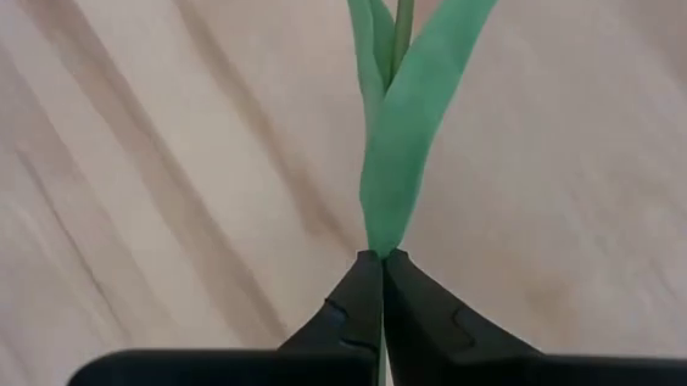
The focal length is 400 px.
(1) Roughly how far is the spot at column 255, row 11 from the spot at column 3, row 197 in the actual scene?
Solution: About 15.9 cm
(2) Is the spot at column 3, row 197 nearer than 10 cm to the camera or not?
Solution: No
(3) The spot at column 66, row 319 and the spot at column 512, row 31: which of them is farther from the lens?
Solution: The spot at column 66, row 319
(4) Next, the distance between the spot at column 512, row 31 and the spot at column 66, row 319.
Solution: About 24.6 cm
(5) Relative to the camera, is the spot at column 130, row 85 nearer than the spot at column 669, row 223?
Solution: No
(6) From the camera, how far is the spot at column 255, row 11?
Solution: About 17.6 cm
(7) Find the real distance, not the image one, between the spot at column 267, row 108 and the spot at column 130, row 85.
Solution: About 6.9 cm
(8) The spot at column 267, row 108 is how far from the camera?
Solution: About 17.6 cm
